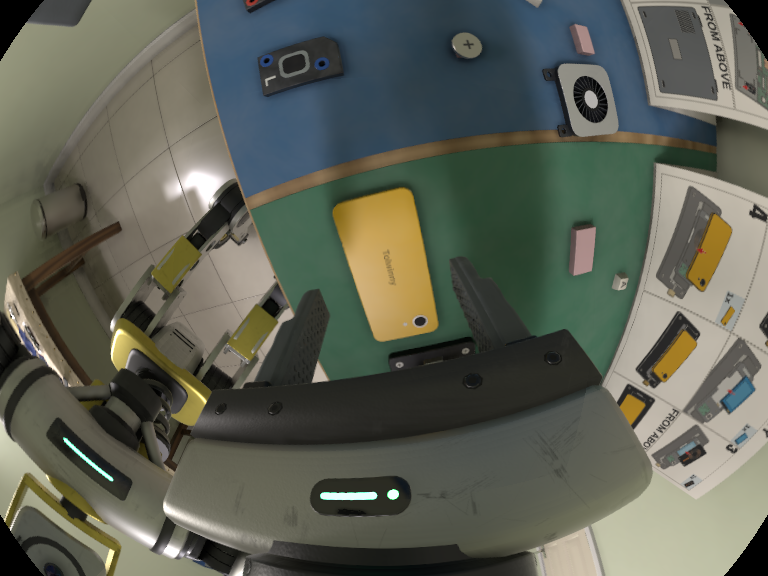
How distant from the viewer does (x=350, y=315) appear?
230 millimetres

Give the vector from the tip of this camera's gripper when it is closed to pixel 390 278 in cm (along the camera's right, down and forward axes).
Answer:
(0.4, -0.8, 5.2)

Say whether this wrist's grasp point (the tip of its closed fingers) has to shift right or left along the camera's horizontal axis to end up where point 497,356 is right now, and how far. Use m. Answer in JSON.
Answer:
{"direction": "right", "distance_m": 0.026}

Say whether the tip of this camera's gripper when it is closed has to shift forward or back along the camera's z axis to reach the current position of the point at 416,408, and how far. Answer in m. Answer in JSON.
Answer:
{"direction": "back", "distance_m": 0.099}

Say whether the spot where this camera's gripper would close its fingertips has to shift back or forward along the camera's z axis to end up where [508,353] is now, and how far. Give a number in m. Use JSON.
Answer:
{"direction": "back", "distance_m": 0.093}

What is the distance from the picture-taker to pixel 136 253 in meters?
1.029

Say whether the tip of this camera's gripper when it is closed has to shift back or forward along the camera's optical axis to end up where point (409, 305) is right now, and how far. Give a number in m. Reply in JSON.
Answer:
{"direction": "forward", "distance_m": 0.064}

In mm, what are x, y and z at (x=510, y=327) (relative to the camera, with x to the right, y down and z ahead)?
(43, 13, 84)

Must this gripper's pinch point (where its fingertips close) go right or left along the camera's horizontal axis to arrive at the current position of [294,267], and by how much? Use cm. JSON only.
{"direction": "left", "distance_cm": 7.3}

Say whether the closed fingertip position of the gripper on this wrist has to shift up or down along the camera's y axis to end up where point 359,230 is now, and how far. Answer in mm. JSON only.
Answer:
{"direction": "up", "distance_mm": 41}

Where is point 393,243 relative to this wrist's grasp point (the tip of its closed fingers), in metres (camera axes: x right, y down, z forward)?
(0.005, -0.032, 0.039)

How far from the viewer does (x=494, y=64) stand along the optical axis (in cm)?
13.0

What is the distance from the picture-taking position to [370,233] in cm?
18.8

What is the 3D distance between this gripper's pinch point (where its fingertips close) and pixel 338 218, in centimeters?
6.6

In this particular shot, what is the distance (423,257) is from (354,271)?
0.053 m

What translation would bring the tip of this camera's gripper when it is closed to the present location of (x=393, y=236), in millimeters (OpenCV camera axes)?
(5, -37, 36)

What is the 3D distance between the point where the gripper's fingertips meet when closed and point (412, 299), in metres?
0.066

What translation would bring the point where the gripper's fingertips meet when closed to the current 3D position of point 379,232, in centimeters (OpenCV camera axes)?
(-0.5, -4.0, 3.5)

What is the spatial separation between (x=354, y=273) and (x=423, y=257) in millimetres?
53

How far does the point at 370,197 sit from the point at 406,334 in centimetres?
12.0
